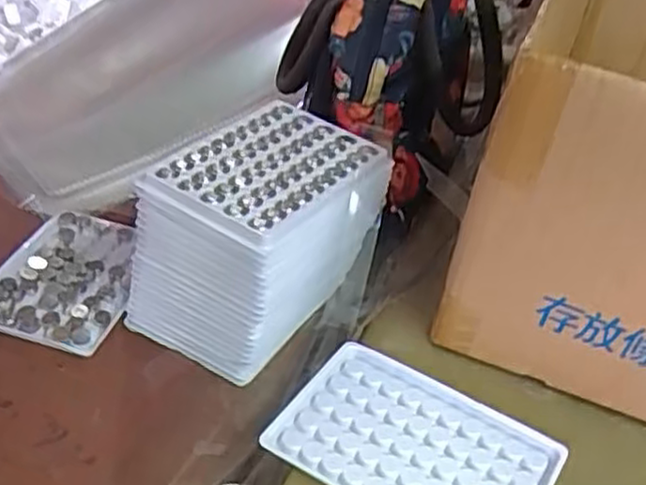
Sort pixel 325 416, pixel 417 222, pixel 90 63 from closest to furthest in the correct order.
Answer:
pixel 325 416, pixel 417 222, pixel 90 63

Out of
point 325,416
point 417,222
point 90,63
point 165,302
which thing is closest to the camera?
point 325,416

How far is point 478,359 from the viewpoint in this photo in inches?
16.52

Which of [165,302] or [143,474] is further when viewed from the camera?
[165,302]

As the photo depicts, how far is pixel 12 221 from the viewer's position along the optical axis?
1.782 feet

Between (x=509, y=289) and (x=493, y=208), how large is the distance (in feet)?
0.153

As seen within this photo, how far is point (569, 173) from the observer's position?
340 millimetres

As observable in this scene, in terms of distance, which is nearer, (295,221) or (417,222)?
(295,221)

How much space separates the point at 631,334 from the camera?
0.369m

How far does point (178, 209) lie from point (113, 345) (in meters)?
0.120

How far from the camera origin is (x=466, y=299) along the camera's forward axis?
1.311 ft

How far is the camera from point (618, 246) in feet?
1.147

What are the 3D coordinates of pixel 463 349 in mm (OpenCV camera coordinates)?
(79, 62, 419)

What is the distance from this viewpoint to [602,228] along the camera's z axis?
1.140 ft

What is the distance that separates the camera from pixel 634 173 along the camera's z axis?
1.072ft

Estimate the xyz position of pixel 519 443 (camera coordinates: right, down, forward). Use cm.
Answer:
(10.0, 10.3, 37.1)

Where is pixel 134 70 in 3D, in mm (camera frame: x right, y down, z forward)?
(-169, -150, 684)

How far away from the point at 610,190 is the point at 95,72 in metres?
0.493

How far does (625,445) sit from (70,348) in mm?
322

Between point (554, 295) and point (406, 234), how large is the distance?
163mm

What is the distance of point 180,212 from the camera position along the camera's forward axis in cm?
39.4

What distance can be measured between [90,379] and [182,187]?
0.134 metres
